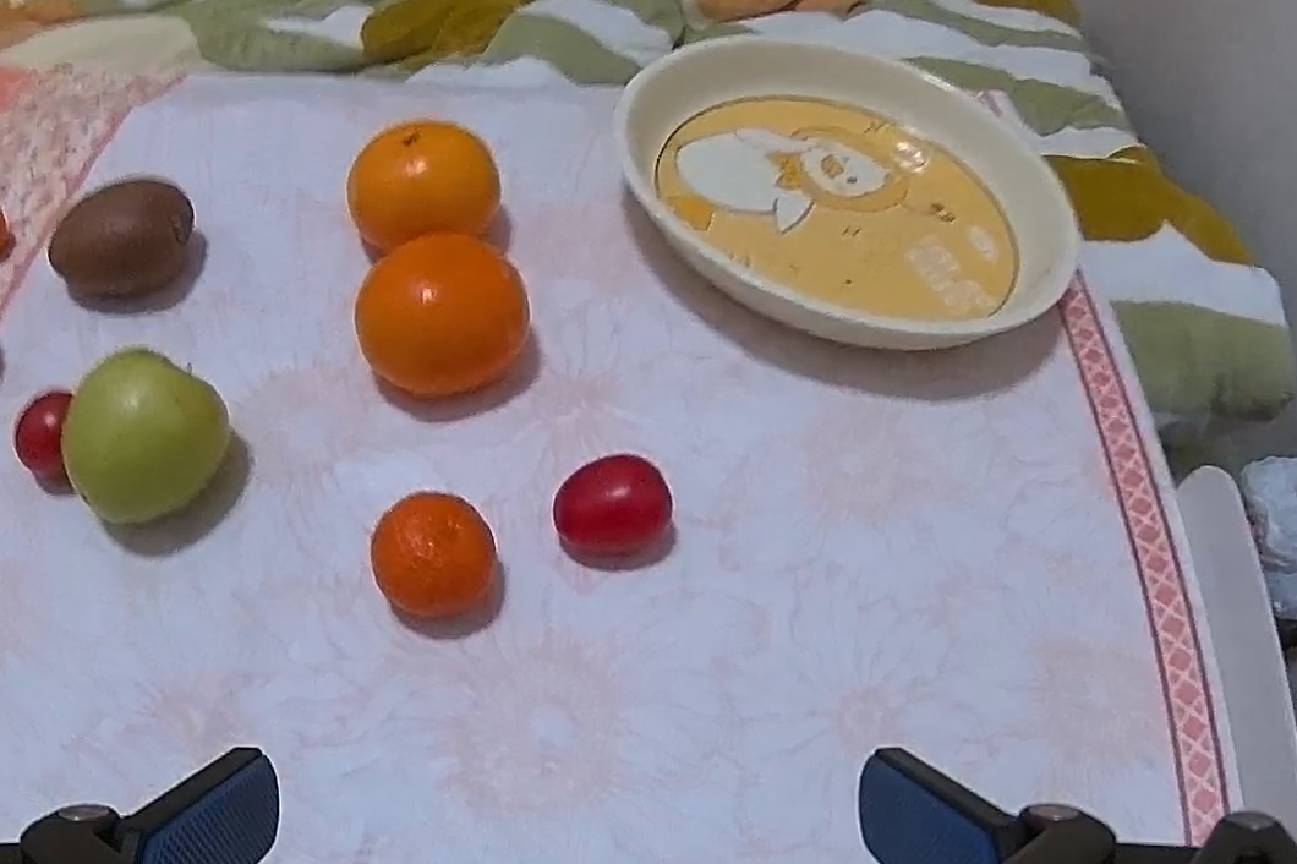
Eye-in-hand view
- From the camera, how far is the cream oval dish (cm)? Leave out the unit.
= 36.9
- What gripper opening do I need for the cherry tomato at pixel (x=613, y=503) (cm)? Leave out the unit.
= 3.5
- What's the camera depth reading for the kiwi (cm)? Leave out the unit.
= 31.0
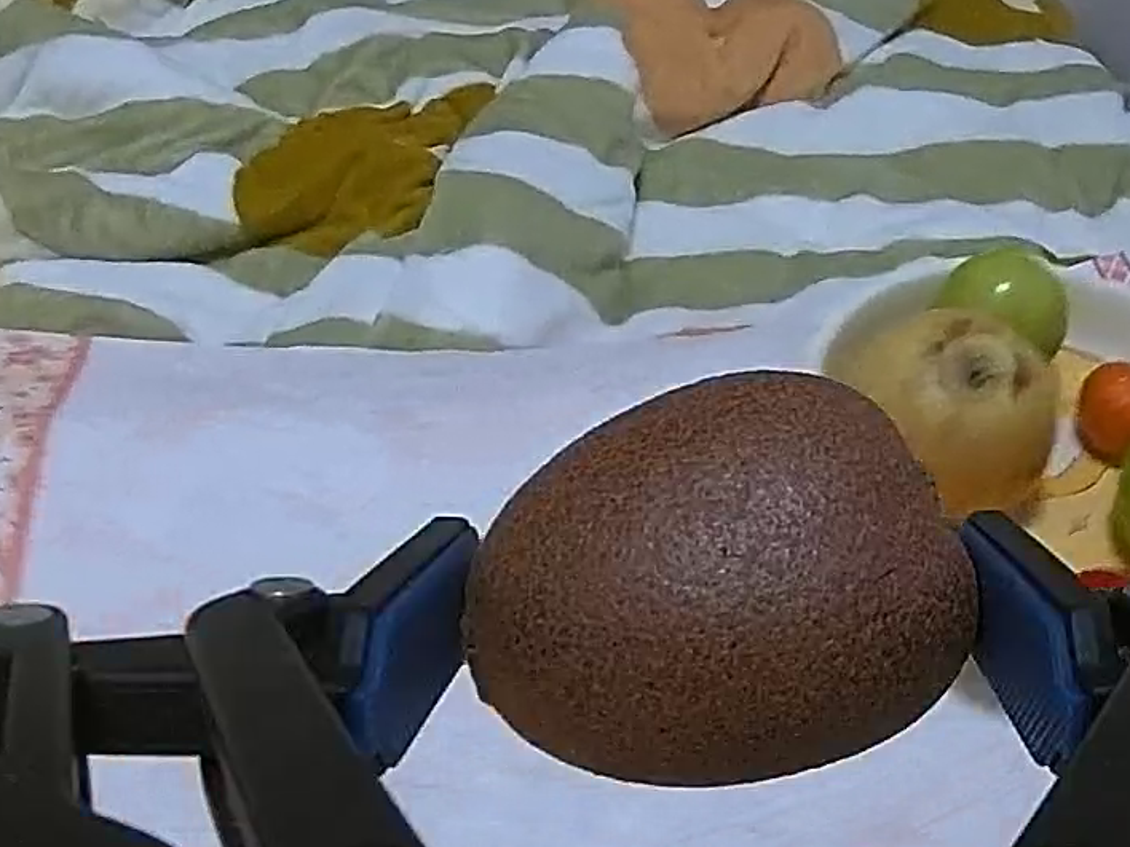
- From the camera, how far is the green fruit at pixel (x=1006, y=284) (cm)? Leave out the unit.
= 43.2
- What gripper opening do I need for the brown kiwi (cm)? Leave out the unit.
= 5.9
- What's the camera depth reading for the brown kiwi (cm)? Leave out the unit.
= 12.5
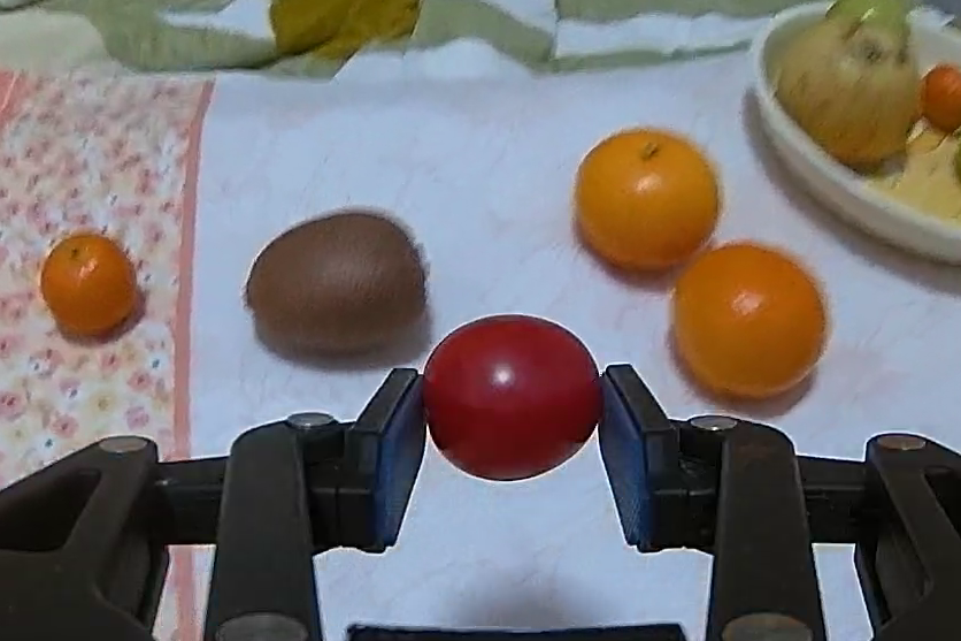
- From the camera, how far is the red tomato at pixel (x=509, y=387) (cm)? Leave out the unit.
= 14.1
- What's the camera depth reading for the brown kiwi (cm)? Leave out the unit.
= 28.1
